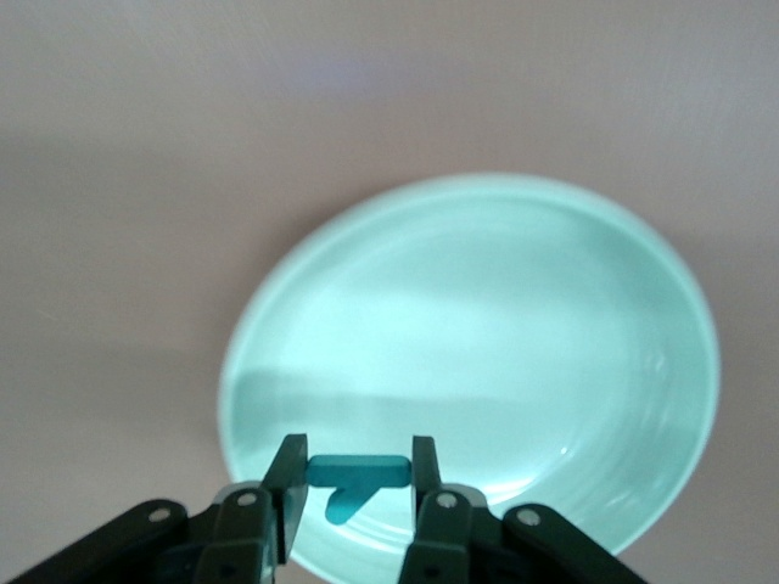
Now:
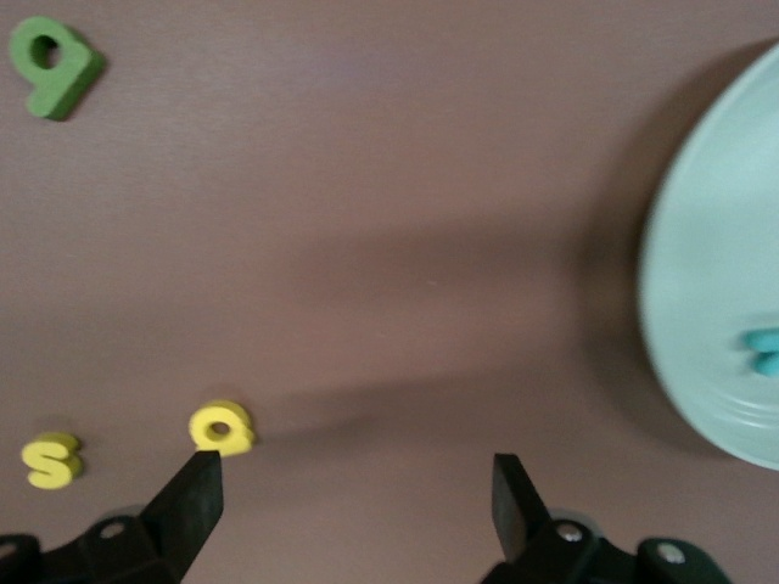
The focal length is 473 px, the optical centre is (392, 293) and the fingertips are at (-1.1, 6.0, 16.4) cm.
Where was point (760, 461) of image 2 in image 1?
[326, 576]
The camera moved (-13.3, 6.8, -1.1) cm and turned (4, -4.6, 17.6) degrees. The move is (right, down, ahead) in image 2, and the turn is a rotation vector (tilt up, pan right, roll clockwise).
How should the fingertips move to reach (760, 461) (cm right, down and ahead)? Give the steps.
Same point in image 1: (326, 576)
Lens distortion: small
Without the rotation = (326, 576) rotated by (-4, 4.6, -17.6) degrees = (459, 624)
Parallax in x = 459 - 760 = -301 px
Pixels from centre = 459 - 392 = 67 px
Depth = (focal length × move right - pixels from centre × move ahead) / parallax = (473 × (-13.3) - 67 × (-1.1)) / (-301) = (-6290.9 - (-73.7)) / (-301) = -6217.2 / (-301) = 20.7 cm
Right of the camera ≈ 16.3 cm
Down from the camera ≈ 7.5 cm
From the fingertips = (right, down, depth) - fingertips = (16.3, 7.5, 20.7) - (-1.1, 6.0, 16.4) = (17.4, 1.5, 4.3) cm
If I closed now, would that point be between the fingertips? no
